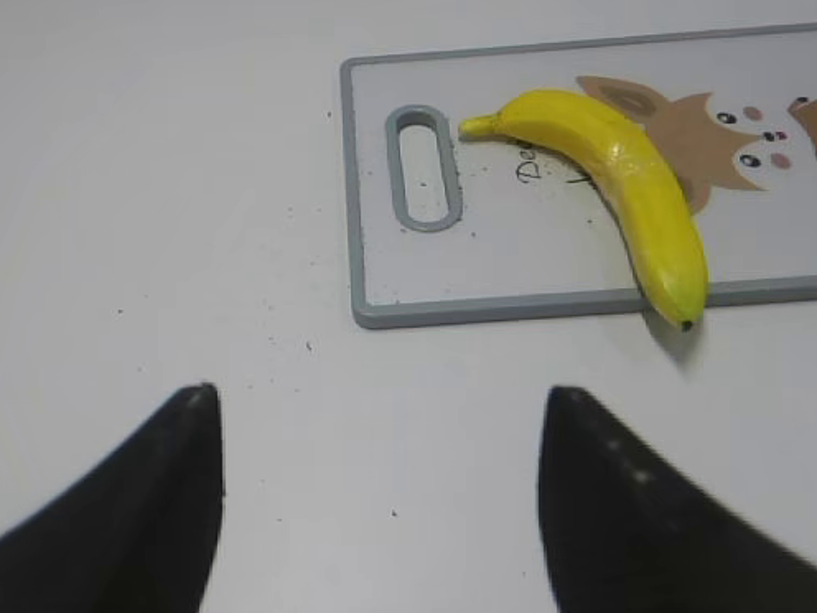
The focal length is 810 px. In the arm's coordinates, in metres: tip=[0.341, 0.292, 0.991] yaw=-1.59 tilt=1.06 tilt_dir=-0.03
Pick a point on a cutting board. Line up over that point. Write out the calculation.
Cutting board: pixel (468, 231)
Where the gripper would land: below the picture
Offset right in the picture ≈ 0.058 m
Offset up in the picture ≈ 0.246 m
Picture right, in the arm's axes = (cos(yaw), sin(yaw)) = (cos(-1.59), sin(-1.59)) = (-0.019, -1.000)
Picture up, in the arm's axes = (-sin(yaw), cos(yaw)) = (1.000, -0.019)
Move = offset right × picture right + offset up × picture up = 0.058 × (-0.019, -1.000) + 0.246 × (1.000, -0.019) = (0.245, -0.063) m
Target = tip + move = (0.341, 0.292) + (0.245, -0.063) = (0.586, 0.229) m
Length of the move = √(0.245² + (-0.063)²) = 0.253 m
Lined up before moving (within 0.02 m)? 0.253 ≥ 0.02, so no
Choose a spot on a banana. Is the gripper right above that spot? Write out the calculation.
Banana: pixel (564, 122)
Where the gripper would land: below the picture
Offset right in the picture ≈ 0.115 m
Offset up in the picture ≈ 0.305 m
Picture right, in the arm's axes = (cos(yaw), sin(yaw)) = (cos(-1.59), sin(-1.59)) = (-0.019, -1.000)
Picture up, in the arm's axes = (-sin(yaw), cos(yaw)) = (1.000, -0.019)
Move = offset right × picture right + offset up × picture up = 0.115 × (-0.019, -1.000) + 0.305 × (1.000, -0.019) = (0.303, -0.121) m
Target = tip + move = (0.341, 0.292) + (0.303, -0.121) = (0.644, 0.171) m
Length of the move = √(0.303² + (-0.121)²) = 0.326 m
Lined up (within 0.02 m)? 0.326 ≥ 0.02, so no
